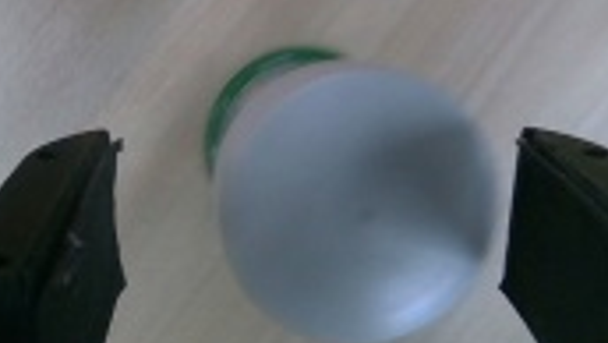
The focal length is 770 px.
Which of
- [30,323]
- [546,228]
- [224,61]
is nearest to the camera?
[30,323]

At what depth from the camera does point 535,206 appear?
0.098 meters

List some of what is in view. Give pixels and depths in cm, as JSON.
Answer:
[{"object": "small frosted bottle", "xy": [355, 221], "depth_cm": 10.9}]

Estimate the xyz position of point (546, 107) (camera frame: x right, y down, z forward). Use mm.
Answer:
(53, -14, 172)

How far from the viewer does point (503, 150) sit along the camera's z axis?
17.3cm

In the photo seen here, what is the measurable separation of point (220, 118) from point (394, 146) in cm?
6.4

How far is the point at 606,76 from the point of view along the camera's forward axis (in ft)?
0.569

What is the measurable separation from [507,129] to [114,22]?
0.087m

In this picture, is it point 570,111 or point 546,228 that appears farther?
point 570,111

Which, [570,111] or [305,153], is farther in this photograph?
[570,111]

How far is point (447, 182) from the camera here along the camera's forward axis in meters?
0.094

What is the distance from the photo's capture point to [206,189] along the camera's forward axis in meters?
0.161

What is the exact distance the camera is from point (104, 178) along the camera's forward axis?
0.099m

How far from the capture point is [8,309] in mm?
68

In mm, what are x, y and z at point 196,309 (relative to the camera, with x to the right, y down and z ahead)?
(-24, 30, 167)

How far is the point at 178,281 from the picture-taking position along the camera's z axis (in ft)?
0.540

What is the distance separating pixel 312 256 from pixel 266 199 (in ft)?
0.035

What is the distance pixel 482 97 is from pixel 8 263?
0.396 ft
